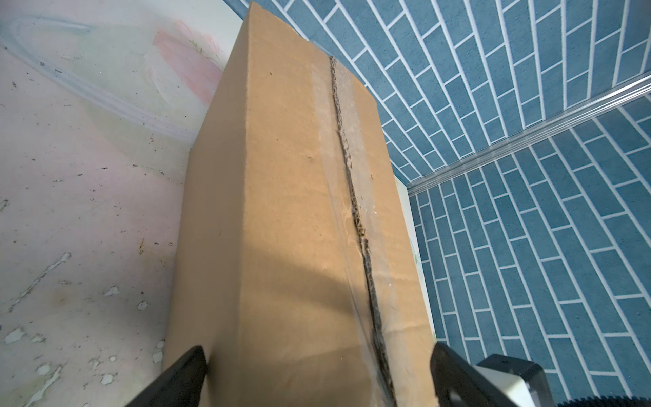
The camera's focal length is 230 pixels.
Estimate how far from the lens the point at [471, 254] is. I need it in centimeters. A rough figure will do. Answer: About 67 cm from the camera.
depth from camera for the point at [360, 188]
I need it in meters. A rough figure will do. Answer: I'd say 0.15 m.
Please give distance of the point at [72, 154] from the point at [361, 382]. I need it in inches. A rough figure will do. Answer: roughly 11 in
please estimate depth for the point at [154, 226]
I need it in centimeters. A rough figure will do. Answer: The camera is 22 cm from the point at [154, 226].
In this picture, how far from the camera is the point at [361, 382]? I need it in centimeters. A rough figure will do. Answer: Close to 10 cm.
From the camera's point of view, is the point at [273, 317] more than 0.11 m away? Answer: no
